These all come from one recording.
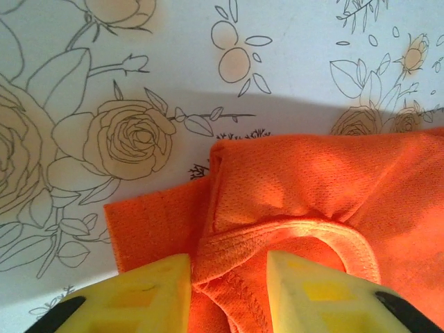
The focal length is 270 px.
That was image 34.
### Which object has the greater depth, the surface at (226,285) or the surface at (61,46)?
That's the surface at (226,285).

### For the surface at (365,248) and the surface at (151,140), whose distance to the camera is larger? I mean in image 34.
Looks like the surface at (365,248).

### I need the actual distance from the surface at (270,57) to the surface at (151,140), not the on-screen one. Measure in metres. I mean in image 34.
About 0.052 metres apart.

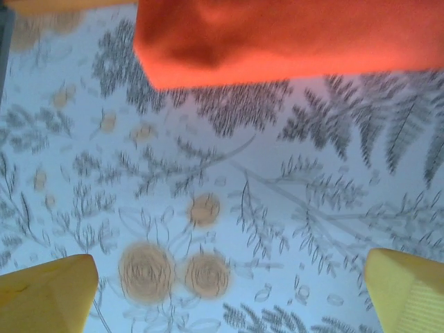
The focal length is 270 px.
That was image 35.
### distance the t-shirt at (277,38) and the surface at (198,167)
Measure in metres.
Straight line: 0.086 metres.

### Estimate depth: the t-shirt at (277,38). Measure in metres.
0.135 metres or so.

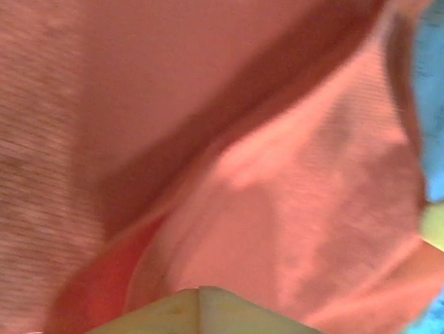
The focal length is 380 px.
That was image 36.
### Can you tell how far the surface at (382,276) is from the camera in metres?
That's 0.185 metres.

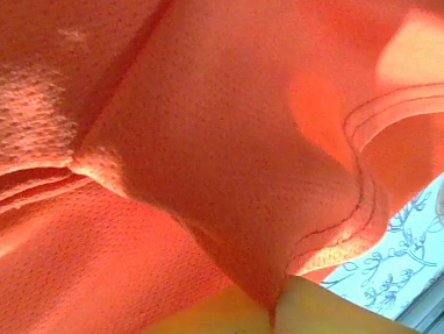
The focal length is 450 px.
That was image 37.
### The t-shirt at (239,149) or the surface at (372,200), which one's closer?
The t-shirt at (239,149), it seems.

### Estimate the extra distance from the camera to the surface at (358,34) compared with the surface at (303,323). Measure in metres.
It's 0.050 metres farther away.

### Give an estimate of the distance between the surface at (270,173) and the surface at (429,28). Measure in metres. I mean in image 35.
Around 0.102 metres, point to point.

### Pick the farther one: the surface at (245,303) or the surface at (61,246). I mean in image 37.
That would be the surface at (61,246).

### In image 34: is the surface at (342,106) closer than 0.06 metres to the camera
No

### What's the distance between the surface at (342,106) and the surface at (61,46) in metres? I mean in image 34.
0.110 metres or so.

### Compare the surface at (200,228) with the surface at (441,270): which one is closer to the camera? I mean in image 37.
The surface at (200,228) is nearer.

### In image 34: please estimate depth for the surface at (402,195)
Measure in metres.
About 0.132 metres from the camera.

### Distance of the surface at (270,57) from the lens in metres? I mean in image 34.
0.099 metres, roughly.

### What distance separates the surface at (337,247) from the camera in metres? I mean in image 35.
The surface at (337,247) sits about 0.149 metres away.

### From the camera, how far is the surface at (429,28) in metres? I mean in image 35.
Depth: 0.123 metres.

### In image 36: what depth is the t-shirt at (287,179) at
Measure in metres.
Around 0.140 metres.

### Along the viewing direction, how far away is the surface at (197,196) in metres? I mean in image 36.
I'd say 0.116 metres.

